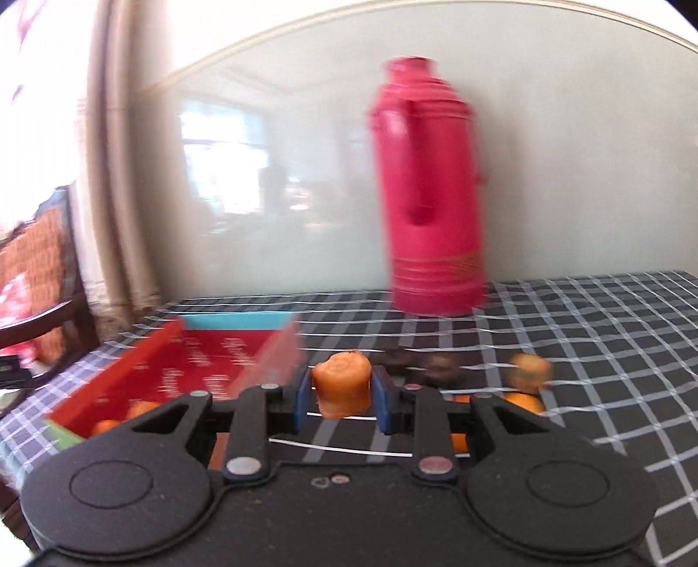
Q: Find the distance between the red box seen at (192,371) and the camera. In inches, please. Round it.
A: About 14 in.
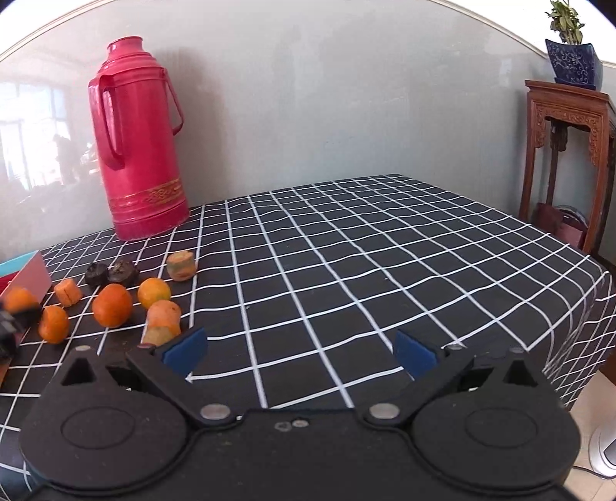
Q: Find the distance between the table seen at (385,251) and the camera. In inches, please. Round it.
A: About 12 in.
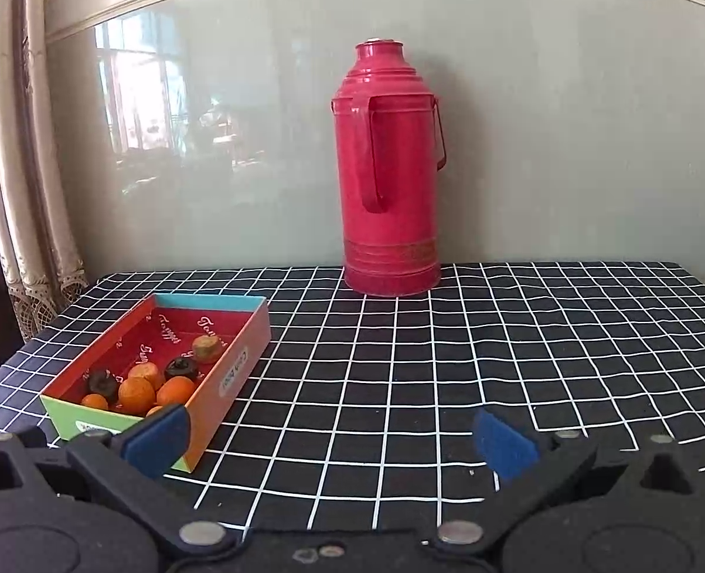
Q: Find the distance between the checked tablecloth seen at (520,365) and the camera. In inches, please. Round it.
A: About 18 in.
